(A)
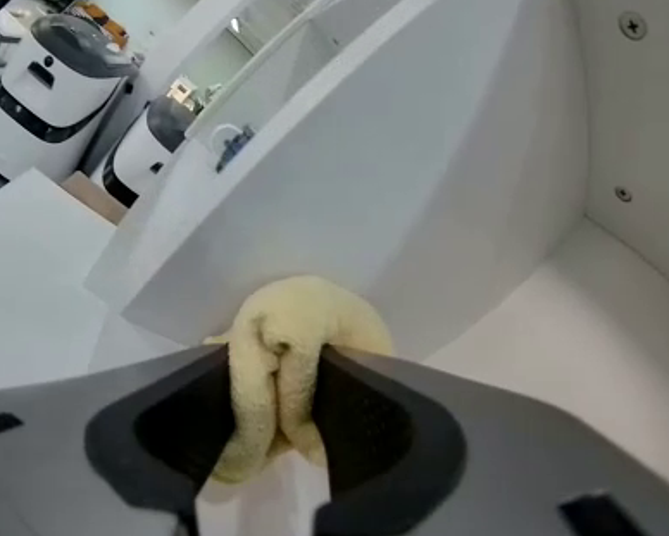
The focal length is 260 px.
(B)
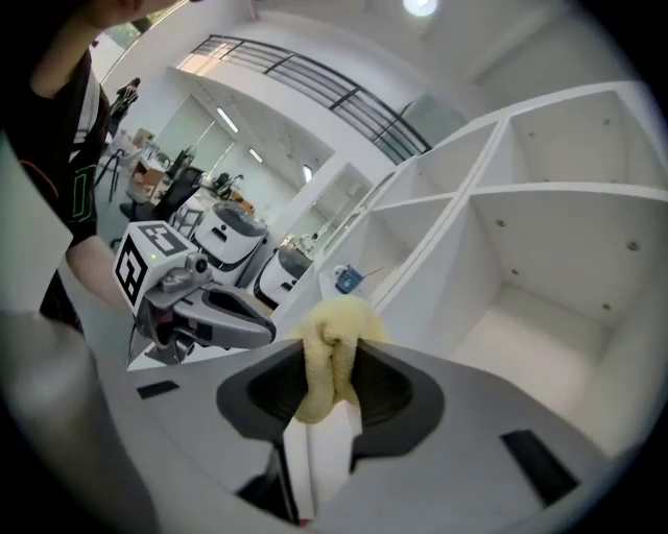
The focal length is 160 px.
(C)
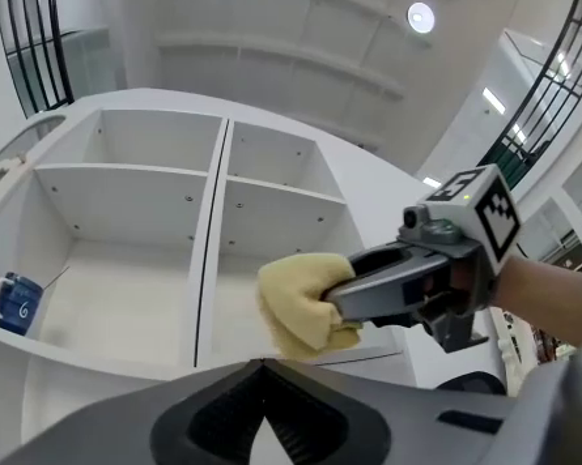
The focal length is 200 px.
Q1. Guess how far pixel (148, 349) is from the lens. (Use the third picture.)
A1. 11.5 inches

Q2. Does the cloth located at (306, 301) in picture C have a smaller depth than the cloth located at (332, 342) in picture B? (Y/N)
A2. N

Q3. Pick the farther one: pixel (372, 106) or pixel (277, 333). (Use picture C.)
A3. Pixel (372, 106)

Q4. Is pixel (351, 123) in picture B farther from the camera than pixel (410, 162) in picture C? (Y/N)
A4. N

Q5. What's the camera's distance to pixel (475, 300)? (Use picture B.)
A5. 9.2 inches

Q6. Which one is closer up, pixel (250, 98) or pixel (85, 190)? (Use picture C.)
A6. Pixel (85, 190)

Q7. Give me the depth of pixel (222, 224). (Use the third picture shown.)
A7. 16.6 inches

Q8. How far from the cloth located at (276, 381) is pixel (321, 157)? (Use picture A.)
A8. 3.2 inches

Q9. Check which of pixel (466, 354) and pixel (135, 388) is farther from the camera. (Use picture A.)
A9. Pixel (466, 354)

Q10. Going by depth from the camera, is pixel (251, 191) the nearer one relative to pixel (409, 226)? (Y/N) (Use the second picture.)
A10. N

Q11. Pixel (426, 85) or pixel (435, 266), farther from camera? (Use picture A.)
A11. Pixel (435, 266)

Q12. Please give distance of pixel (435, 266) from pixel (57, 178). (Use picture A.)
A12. 66.1 inches

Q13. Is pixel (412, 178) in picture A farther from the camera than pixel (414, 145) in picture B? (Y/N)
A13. N

